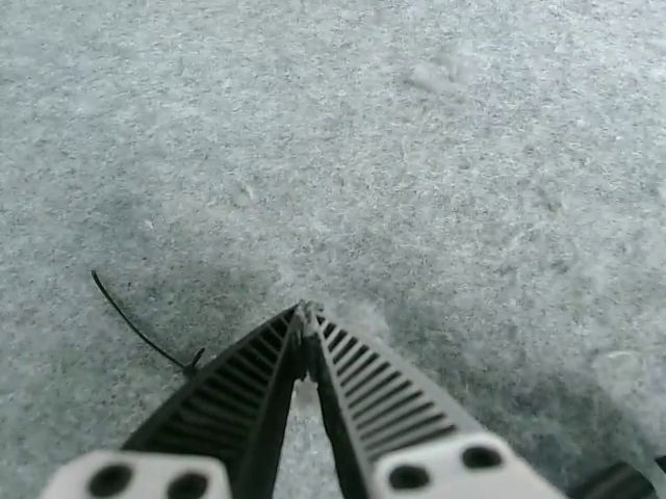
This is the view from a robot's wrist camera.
Judging by eye, the surface at (306, 51) is 312 mm from the camera.
The camera depth at the surface at (613, 446) is 189 mm.
The actual distance between the surface at (181, 32) and the surface at (613, 446) is close to 342 mm.
